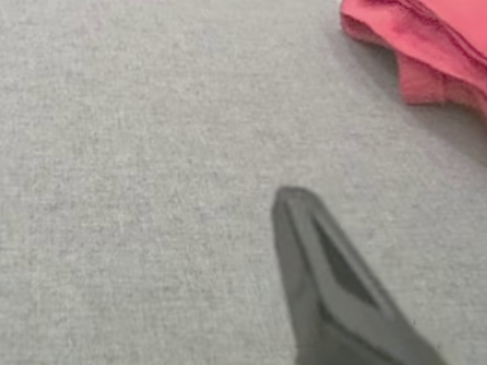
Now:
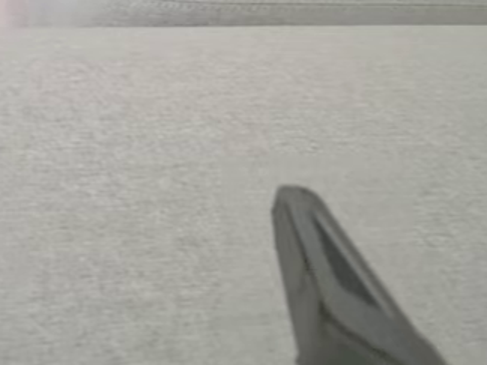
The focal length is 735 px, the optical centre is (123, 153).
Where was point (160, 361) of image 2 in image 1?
[239, 219]
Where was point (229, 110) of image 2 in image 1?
[300, 34]
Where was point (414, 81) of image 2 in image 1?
hidden
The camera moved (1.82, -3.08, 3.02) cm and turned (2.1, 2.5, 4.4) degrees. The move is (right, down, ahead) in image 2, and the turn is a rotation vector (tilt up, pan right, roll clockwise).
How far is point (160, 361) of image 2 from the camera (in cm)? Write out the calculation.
Same point in image 1: (239, 219)
Lens distortion: small
Corrected for the turn = (239, 219) rotated by (-2.1, -2.5, -4.4) degrees = (212, 238)
Parallax in y = 238 - 361 = -123 px
Pixels from centre = 238 - 153 = 85 px
Depth = (focal length * move down - pixels from centre * move ahead) / parallax = (735 * (-3.08) - 85 * 3.02) / (-123) = (-2263.8 - 256.7) / (-123) = -2520.5 / (-123) = 20.5 cm
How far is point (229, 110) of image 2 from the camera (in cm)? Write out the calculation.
Same point in image 1: (300, 34)
Lens distortion: small
Corrected for the turn = (300, 34) rotated by (-2.1, -2.5, -4.4) degrees = (257, 51)
Parallax in y = 51 - 110 = -59 px
Pixels from centre = 51 - 153 = -102 px
Depth = (focal length * move down - pixels from centre * move ahead) / parallax = (735 * (-3.08) - (-102) * 3.02) / (-59) = (-2263.8 - (-308.04)) / (-59) = -1955.76 / (-59) = 33.1 cm
